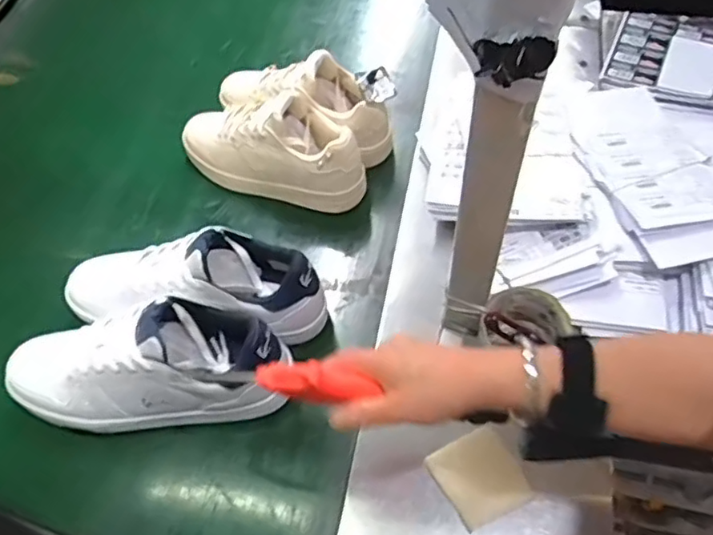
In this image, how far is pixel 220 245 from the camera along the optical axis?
2.084 feet

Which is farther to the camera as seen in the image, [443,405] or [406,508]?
[406,508]

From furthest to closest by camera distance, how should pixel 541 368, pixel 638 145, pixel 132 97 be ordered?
pixel 132 97
pixel 638 145
pixel 541 368

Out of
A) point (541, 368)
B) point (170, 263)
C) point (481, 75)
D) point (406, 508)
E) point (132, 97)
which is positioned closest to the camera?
point (481, 75)

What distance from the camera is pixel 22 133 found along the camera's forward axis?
953mm

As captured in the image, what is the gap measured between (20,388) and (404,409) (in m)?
0.413

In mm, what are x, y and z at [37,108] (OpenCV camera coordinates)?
(-497, -247, 965)

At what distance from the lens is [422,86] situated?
2.843 feet

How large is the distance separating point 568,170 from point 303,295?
34.3 centimetres

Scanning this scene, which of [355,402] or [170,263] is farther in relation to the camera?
[170,263]

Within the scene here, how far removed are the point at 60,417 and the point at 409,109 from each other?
59.3cm

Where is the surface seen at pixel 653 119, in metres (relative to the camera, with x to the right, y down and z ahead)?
(0.384, -0.191, 0.792)

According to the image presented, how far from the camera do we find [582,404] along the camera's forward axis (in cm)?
39.5

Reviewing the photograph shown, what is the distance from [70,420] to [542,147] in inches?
23.49

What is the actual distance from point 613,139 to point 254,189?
1.490 ft

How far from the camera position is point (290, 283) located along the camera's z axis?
0.613 metres

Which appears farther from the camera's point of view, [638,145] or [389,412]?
[638,145]

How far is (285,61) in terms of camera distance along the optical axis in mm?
995

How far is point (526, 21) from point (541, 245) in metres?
0.369

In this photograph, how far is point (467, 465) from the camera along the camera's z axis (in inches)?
21.65

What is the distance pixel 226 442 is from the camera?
24.49 inches

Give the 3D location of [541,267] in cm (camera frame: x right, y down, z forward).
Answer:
(19.9, 0.1, 65.5)

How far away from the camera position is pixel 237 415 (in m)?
0.606
